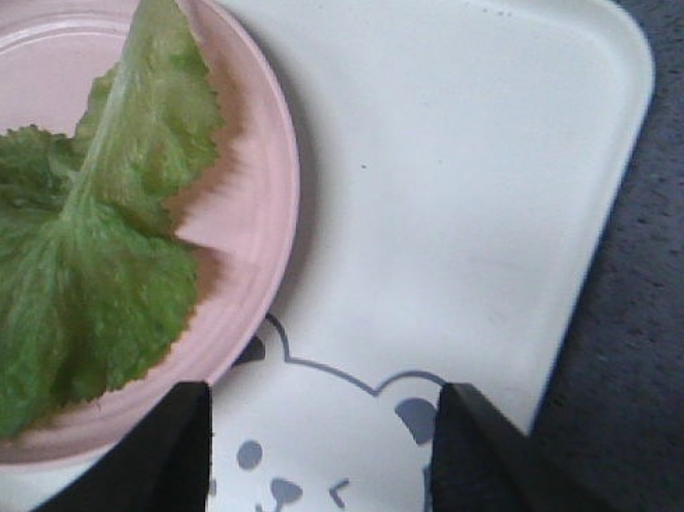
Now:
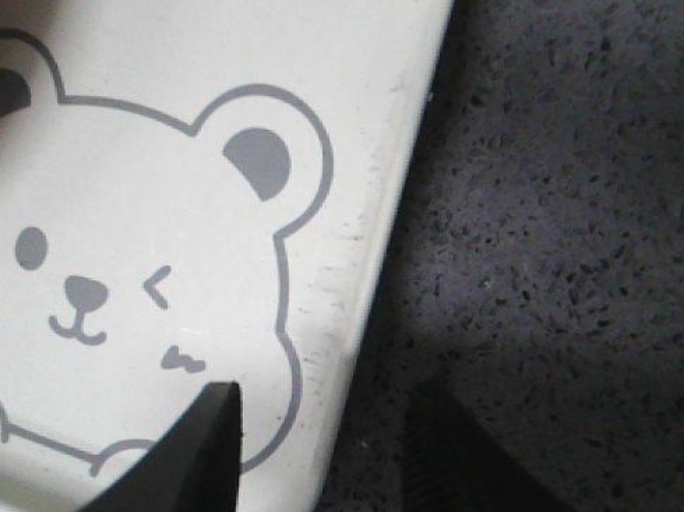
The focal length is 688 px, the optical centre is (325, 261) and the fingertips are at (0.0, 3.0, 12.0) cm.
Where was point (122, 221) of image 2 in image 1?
[318, 444]
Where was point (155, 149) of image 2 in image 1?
[348, 401]
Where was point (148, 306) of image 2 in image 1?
[331, 505]
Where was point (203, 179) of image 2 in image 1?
[379, 425]
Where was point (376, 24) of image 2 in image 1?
[502, 348]
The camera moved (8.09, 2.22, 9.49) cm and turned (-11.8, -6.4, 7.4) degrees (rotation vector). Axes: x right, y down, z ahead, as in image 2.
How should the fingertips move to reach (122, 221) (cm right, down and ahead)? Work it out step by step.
In image 1: (318, 444)
Lens distortion: small
With the camera's turn undone = (318, 444) rotated by (11.8, 6.4, -7.4) degrees = (408, 294)
Parallax in x = 408 − 122 = 286 px
Pixels from centre = 408 − 325 = 83 px
Depth = (focal length × move right − pixels from centre × move ahead) / parallax = (688 × 8.09 − 83 × 9.49) / 286 = (5565.92 − 787.67) / 286 = 4778.25 / 286 = 16.7 cm
Right of the camera = (x − centre x) × depth / focal length = (122 − 325) × 16.7 / 688 = -4.9 cm
Down from the camera = (y − centre y) × depth / focal length = (221 − 261) × 16.7 / 688 = -1.0 cm
From the fingertips = (right, down, depth) − fingertips = (-4.9, -1.0, 16.7) − (0.0, 3.0, 12.0) = (-4.9, -4.0, 4.7) cm
Is that point where the fingertips would close? no
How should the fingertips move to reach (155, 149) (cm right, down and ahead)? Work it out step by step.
In image 1: (348, 401)
Lens distortion: small
With the camera's turn undone = (348, 401) rotated by (11.8, 6.4, -7.4) degrees = (433, 249)
Parallax in x = 433 − 155 = 278 px
Pixels from centre = 433 − 325 = 108 px
Depth = (focal length × move right − pixels from centre × move ahead) / parallax = (688 × 8.09 − 108 × 9.49) / 278 = (5565.92 − 1024.92) / 278 = 4541 / 278 = 16.3 cm
Right of the camera = (x − centre x) × depth / focal length = (155 − 325) × 16.3 / 688 = -4.0 cm
Down from the camera = (y − centre y) × depth / focal length = (149 − 261) × 16.3 / 688 = -2.7 cm
From the fingertips = (right, down, depth) − fingertips = (-4.0, -2.7, 16.3) − (0.0, 3.0, 12.0) = (-4.0, -5.7, 4.3) cm
Is that point where the fingertips would close? no
